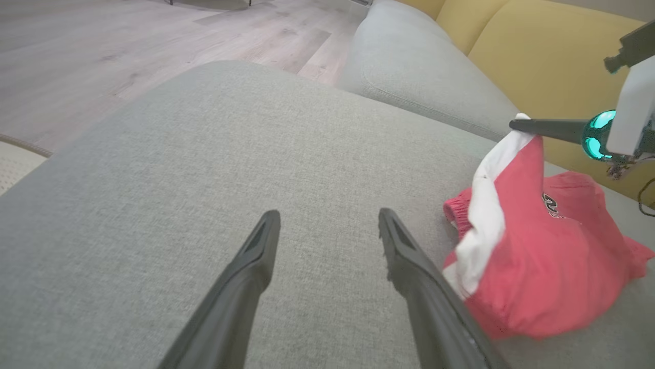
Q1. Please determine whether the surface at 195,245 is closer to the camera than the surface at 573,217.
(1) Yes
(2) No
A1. (1)

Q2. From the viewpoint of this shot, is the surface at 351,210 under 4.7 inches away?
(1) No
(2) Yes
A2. (1)

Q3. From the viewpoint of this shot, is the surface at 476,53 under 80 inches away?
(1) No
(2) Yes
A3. (2)

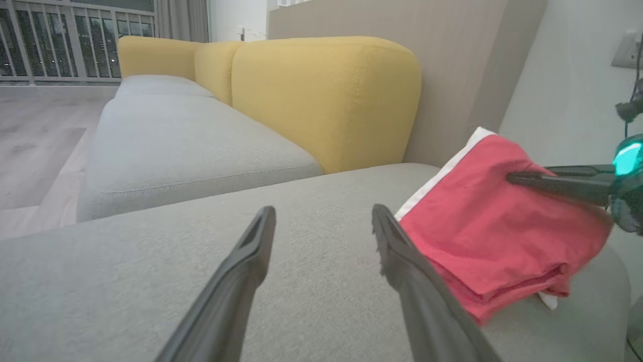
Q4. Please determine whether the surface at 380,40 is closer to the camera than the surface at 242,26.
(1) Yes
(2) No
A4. (1)

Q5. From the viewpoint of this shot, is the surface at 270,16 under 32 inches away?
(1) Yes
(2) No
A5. (2)

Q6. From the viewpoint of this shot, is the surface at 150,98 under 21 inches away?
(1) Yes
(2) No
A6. (2)

